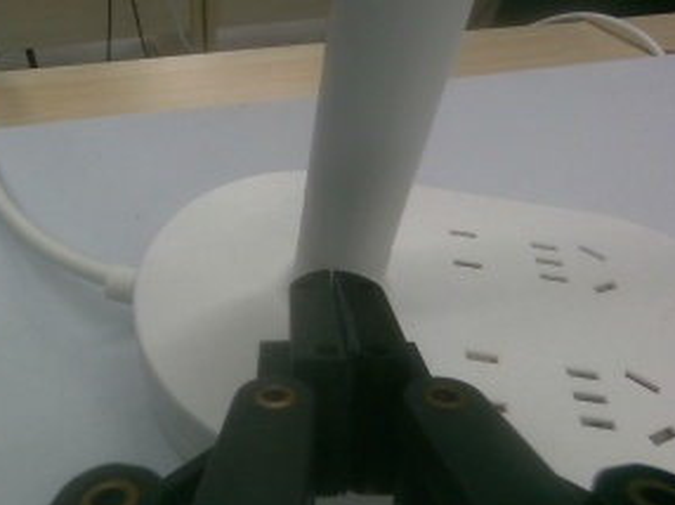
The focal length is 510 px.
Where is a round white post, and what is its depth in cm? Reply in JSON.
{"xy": [392, 38], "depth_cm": 8.0}
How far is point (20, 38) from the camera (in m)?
1.128
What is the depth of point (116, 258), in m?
0.176
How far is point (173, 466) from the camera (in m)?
0.127
